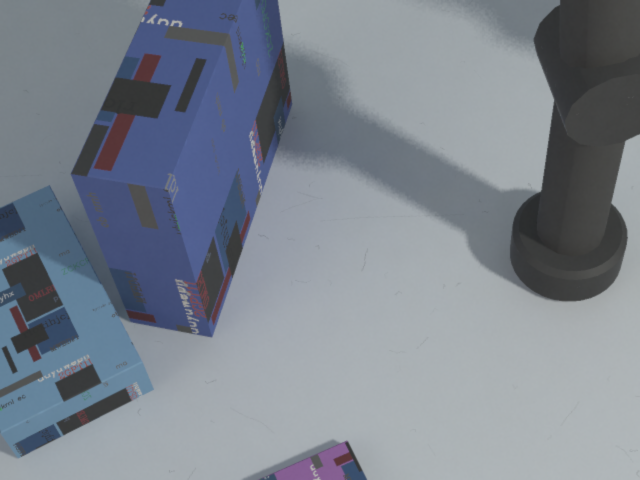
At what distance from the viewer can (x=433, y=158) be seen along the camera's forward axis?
85.0cm

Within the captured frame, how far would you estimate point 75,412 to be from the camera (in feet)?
2.40

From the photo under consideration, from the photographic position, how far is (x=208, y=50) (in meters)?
0.70

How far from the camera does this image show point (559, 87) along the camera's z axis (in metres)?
0.62

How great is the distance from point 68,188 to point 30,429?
209 millimetres

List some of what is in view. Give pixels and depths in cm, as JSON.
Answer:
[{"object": "box", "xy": [56, 330], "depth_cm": 74.4}]

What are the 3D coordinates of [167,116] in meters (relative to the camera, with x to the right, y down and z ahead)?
(-0.088, -0.071, 0.670)

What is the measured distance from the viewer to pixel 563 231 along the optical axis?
2.403 feet

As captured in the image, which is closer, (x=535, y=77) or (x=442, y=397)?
(x=442, y=397)

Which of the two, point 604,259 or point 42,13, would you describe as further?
point 42,13

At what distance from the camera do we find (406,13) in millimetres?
935

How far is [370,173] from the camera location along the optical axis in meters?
0.85

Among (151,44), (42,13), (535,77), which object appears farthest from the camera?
(42,13)

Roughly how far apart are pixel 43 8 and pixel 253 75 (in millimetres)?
285

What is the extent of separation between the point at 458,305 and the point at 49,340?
0.882 feet

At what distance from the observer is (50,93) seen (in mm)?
914

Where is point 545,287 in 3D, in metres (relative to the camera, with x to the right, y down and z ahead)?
(0.148, 0.031, 0.763)

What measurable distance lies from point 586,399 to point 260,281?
0.759 ft
